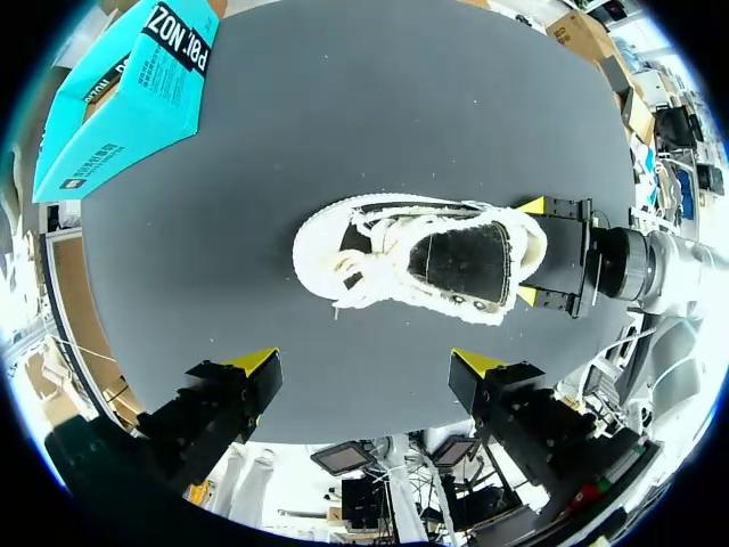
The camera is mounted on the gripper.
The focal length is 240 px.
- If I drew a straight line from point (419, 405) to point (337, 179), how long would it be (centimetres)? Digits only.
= 31.2
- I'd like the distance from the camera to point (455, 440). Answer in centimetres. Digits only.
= 86.8
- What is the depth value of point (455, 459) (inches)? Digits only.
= 35.6
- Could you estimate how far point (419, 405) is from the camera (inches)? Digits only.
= 11.7
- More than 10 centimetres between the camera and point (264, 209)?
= yep
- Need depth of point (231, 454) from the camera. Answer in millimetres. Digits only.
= 1208
